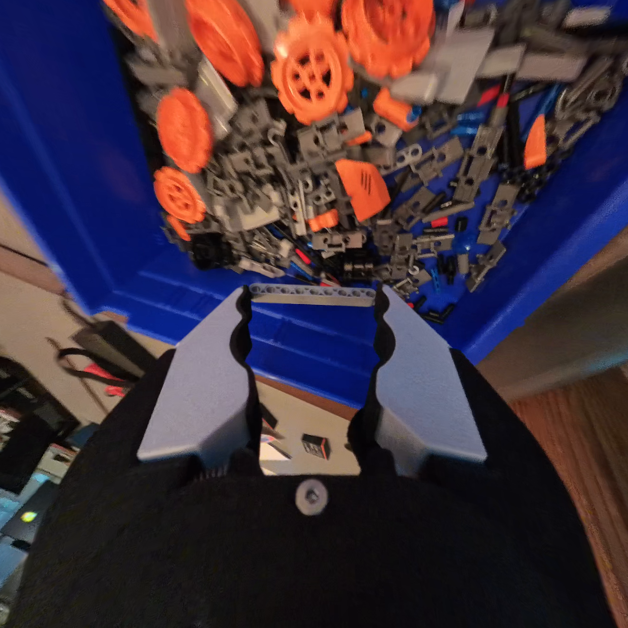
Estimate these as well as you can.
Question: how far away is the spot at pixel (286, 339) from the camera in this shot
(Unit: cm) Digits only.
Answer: 20.6

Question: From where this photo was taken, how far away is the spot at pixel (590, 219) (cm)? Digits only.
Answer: 11.9

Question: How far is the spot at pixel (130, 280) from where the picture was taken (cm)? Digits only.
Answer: 22.0

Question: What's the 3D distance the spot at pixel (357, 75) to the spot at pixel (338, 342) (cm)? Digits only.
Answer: 16.2

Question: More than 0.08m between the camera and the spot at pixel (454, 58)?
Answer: Yes.

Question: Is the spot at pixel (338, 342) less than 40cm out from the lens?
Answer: Yes.

